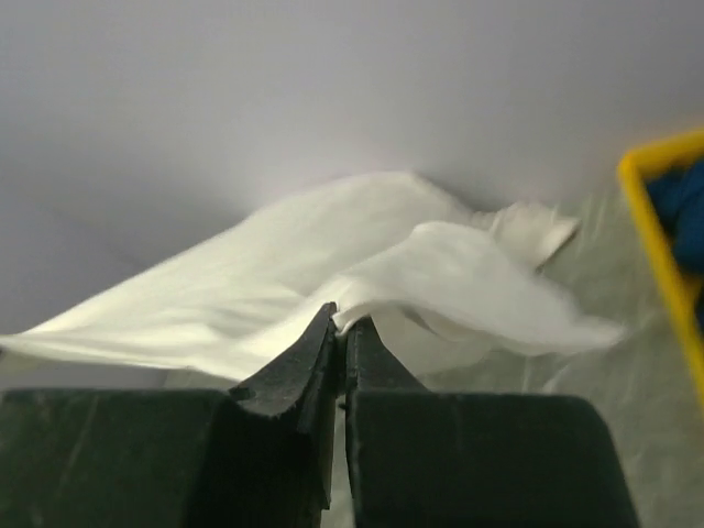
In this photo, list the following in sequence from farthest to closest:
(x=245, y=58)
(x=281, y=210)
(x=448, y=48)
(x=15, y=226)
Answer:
1. (x=15, y=226)
2. (x=281, y=210)
3. (x=245, y=58)
4. (x=448, y=48)

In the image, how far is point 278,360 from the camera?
0.096m

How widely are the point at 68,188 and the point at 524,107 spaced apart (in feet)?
2.427

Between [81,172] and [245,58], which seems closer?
[245,58]

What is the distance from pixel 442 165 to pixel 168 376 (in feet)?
2.404

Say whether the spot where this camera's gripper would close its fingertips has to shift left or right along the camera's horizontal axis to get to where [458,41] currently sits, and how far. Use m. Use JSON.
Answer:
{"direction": "right", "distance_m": 0.109}

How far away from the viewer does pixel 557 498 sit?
0.095 feet

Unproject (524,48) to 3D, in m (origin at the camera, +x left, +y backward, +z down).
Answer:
(-0.173, -0.454, -0.226)

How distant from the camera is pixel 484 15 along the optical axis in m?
0.433

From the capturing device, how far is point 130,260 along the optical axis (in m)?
0.908

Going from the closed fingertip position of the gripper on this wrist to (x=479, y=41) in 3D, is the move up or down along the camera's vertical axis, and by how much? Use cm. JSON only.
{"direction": "up", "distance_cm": 25.2}

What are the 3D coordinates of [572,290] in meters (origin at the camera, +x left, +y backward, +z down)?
(-0.270, -0.549, 0.037)

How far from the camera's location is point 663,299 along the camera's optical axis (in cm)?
48.7

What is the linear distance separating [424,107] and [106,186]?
0.547 m

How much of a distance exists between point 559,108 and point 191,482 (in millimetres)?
570

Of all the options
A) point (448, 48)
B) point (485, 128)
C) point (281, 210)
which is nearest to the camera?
point (448, 48)

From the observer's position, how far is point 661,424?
42.5 centimetres

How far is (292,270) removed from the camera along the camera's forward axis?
583 mm

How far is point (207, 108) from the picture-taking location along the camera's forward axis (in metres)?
0.568

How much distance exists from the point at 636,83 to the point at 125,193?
753 mm

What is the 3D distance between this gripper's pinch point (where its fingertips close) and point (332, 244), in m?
0.461

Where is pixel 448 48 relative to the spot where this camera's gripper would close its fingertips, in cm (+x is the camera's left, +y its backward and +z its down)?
(-10.0, -31.6, -24.9)

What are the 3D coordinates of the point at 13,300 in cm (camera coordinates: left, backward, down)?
(59.9, -73.7, 6.7)

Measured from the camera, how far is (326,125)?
0.567 m

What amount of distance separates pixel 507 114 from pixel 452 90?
2.98 inches

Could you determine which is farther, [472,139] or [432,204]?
[432,204]

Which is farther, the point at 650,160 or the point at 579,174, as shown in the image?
the point at 579,174
